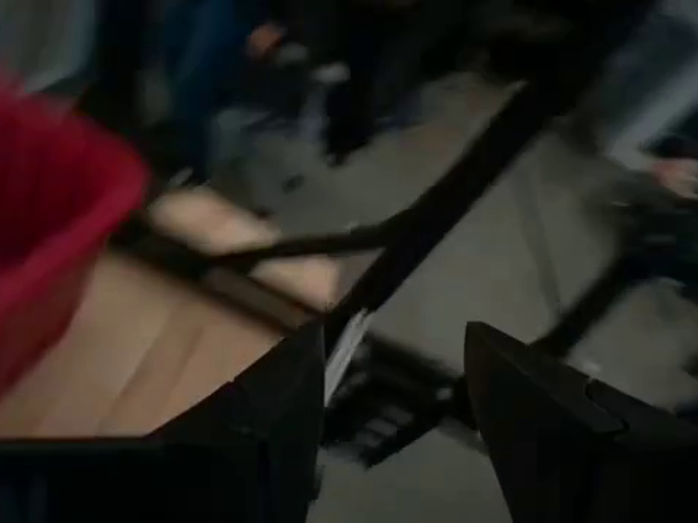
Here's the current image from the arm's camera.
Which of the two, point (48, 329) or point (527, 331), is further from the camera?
Point (527, 331) is more distant.
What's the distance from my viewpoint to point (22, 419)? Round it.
About 42 centimeters.
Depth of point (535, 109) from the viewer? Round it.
That's 43 centimeters.
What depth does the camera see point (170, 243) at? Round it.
I'd say 64 centimeters.
